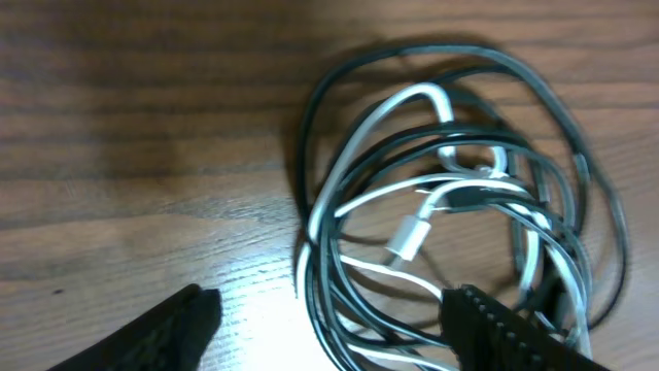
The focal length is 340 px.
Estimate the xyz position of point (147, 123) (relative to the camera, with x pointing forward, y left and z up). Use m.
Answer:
(0.123, 0.068, 0.023)

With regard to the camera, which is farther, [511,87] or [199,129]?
[511,87]

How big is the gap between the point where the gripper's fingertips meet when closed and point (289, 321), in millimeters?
68

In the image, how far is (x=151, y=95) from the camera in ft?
0.401

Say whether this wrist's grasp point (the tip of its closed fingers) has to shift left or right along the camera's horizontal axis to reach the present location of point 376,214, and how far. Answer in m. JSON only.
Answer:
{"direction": "right", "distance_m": 0.022}

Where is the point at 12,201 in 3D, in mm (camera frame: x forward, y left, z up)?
(115, 110, -5)

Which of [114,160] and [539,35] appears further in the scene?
[539,35]

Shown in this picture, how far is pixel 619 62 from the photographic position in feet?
0.623

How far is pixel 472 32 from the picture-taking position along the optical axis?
0.520ft

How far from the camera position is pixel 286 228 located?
0.146 m

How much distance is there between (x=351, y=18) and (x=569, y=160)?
0.490 feet

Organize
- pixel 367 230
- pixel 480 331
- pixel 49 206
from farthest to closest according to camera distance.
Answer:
pixel 367 230 → pixel 49 206 → pixel 480 331

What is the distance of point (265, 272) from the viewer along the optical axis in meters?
0.146

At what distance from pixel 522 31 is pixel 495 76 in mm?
27

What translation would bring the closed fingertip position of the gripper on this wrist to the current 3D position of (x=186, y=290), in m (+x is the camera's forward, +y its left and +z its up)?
(-0.008, 0.037, 0.006)

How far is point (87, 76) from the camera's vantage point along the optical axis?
115mm

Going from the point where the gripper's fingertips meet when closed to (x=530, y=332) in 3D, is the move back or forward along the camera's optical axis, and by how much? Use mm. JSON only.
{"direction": "back", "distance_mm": 28}

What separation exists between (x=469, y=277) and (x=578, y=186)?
0.288ft

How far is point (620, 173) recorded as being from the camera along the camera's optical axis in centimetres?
20.5

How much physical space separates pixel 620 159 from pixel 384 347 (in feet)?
0.602

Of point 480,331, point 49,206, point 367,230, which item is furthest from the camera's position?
point 367,230

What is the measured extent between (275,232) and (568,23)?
0.609 feet

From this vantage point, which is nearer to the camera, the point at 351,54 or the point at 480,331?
the point at 480,331

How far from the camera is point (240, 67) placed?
13.0 cm

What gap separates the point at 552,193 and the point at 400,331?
0.388 feet

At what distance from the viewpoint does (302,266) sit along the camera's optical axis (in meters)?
0.146

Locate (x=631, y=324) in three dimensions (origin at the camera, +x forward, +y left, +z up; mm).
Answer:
(234, -211, -97)
